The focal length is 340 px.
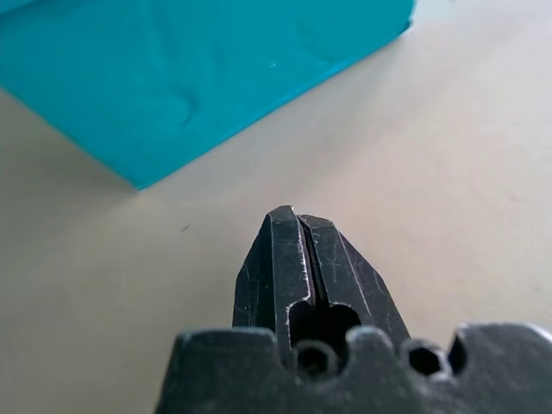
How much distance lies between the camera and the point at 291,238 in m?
0.07

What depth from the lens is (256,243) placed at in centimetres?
7.9

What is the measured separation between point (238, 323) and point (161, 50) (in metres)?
0.09

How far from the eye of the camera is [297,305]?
0.196 ft

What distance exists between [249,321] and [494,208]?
109mm

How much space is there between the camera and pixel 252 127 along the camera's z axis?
0.518 ft

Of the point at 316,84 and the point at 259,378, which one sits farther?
the point at 316,84

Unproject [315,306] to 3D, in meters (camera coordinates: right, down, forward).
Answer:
(0.008, 0.019, 0.063)

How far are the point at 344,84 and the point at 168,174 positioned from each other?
9.4 centimetres

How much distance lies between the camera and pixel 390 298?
65 mm

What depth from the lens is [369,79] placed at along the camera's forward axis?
165 millimetres

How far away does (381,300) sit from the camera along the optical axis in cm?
6.4

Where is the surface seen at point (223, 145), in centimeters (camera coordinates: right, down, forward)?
(-2.2, -2.8, 15.5)

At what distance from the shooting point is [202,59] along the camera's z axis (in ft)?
0.38

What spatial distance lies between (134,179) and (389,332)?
0.384 ft

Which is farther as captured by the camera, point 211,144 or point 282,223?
point 211,144

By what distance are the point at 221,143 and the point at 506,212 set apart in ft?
0.39

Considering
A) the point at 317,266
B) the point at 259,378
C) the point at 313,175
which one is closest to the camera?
the point at 259,378

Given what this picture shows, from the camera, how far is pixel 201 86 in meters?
0.12

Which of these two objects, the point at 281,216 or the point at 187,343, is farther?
the point at 281,216

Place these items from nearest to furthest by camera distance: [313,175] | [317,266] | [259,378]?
[259,378] → [317,266] → [313,175]

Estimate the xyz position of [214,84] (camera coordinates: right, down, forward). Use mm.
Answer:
(-21, -45, 126)
